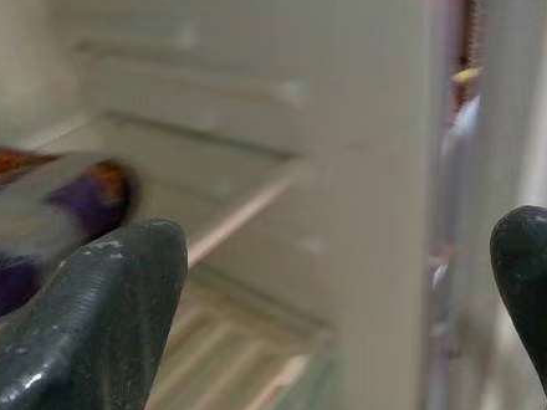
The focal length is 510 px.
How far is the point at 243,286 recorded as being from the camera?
468 millimetres

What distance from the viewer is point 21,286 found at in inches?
10.28

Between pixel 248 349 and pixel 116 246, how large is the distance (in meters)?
0.382

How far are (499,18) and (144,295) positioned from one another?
0.609ft

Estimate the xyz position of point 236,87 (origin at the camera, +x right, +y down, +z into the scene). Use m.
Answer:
(-0.023, -0.077, 0.336)

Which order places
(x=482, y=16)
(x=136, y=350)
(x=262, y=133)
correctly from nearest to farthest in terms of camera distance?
(x=136, y=350) → (x=482, y=16) → (x=262, y=133)

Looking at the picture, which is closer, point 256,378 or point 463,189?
point 463,189

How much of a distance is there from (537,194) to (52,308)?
22.9cm

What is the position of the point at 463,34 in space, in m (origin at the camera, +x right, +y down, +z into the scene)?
(0.084, -0.076, 0.220)

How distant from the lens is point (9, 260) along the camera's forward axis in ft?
0.875

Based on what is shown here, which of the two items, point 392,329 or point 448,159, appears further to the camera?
point 392,329

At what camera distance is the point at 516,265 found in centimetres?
8.8

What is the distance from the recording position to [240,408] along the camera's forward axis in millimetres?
399

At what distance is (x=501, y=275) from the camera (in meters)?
0.095

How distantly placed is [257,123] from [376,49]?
4.28 inches

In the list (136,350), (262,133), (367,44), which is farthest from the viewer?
(262,133)

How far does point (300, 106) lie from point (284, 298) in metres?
0.191

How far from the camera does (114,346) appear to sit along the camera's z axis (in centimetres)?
7.0

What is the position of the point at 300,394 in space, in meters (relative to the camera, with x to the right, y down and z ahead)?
(0.023, 0.161, 0.428)

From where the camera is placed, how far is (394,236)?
321 millimetres

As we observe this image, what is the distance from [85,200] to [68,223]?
1.8 centimetres

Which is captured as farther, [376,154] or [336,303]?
[336,303]

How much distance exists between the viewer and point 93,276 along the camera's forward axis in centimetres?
7.1
